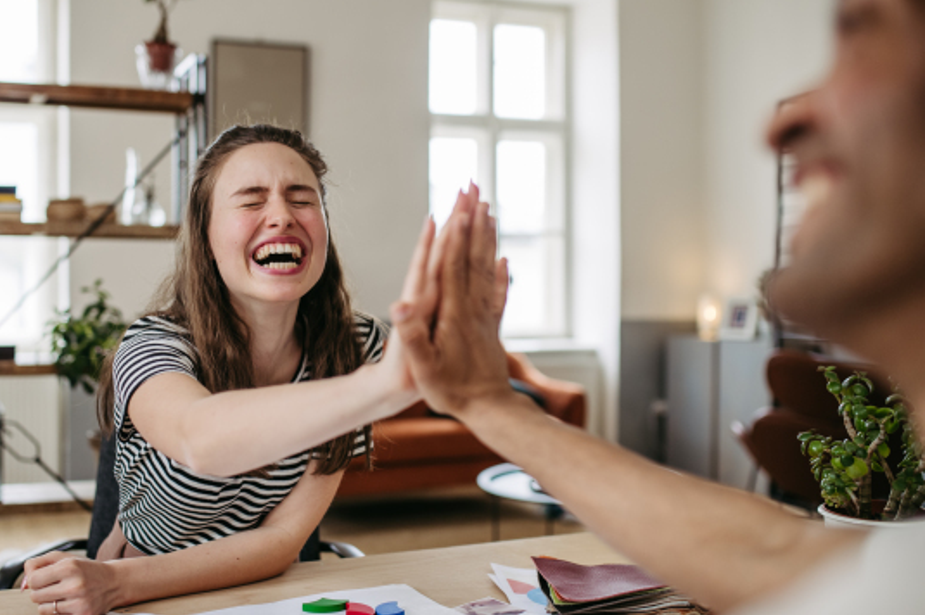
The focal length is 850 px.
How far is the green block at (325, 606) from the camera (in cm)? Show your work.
Endpoints: (301, 606), (346, 604)
Actual size ≈ 5.5 cm
Size in the image = √((346 − 301)² + (606 − 604)²) = 45 px
Distance from the camera = focal length × actual size ÷ size in the image = 850 × 5.5 ÷ 45 = 103.9 cm
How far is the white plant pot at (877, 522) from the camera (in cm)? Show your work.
Endpoints: (819, 514), (924, 521)
Actual size ≈ 13.6 cm
Size in the image = √((924 − 819)² + (521 − 514)²) = 105 px
Distance from the camera = focal length × actual size ÷ size in the image = 850 × 13.6 ÷ 105 = 110.1 cm
